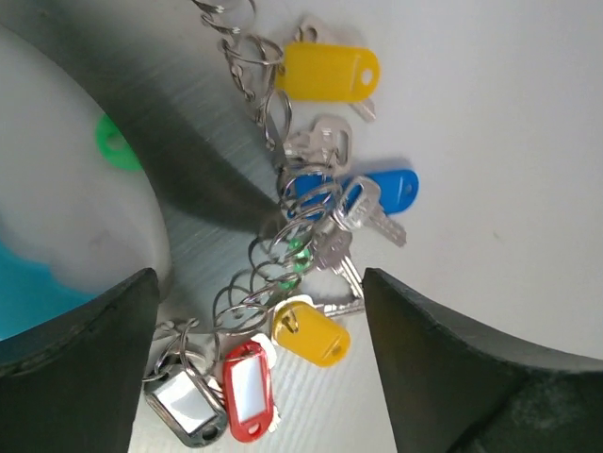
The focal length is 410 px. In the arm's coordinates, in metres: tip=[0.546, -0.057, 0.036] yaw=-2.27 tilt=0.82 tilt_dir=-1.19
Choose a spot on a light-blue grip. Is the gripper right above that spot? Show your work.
Light-blue grip: at (0, 288)
Going straight down, the gripper lands at: (241, 265)
Gap right in the image ~ -0.083 m
Gap up in the image ~ 0.004 m
Image right, in the arm's axes = (cos(yaw), sin(yaw)) = (cos(-2.27), sin(-2.27)) = (-0.644, -0.765)
Image up, in the arm's axes = (-sin(yaw), cos(yaw)) = (0.765, -0.644)
Move = gap right * image right + gap up * image up = -0.083 * (-0.644, -0.765) + 0.004 * (0.765, -0.644) = (0.057, 0.061) m
New position = tip + move = (0.546, -0.057) + (0.057, 0.061) = (0.603, 0.004) m
Distance to move = sqrt(0.057**2 + 0.061**2) = 0.083 m
Lined up (within 0.02 m)? 0.083 >= 0.02, so no
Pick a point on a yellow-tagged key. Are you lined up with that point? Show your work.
Yellow-tagged key: at (328, 73)
Going straight down, the gripper lands at: (241, 265)
Gap right in the image ~ 0.033 m
Gap up in the image ~ 0.075 m
Image right, in the arm's axes = (cos(yaw), sin(yaw)) = (cos(-2.27), sin(-2.27)) = (-0.644, -0.765)
Image up, in the arm's axes = (-sin(yaw), cos(yaw)) = (0.765, -0.644)
Move = gap right * image right + gap up * image up = 0.033 * (-0.644, -0.765) + 0.075 * (0.765, -0.644) = (0.036, -0.074) m
New position = tip + move = (0.546, -0.057) + (0.036, -0.074) = (0.582, -0.131) m
Distance to move = sqrt(0.036**2 + (-0.074)**2) = 0.082 m
Lined up (within 0.02 m)? 0.082 >= 0.02, so no
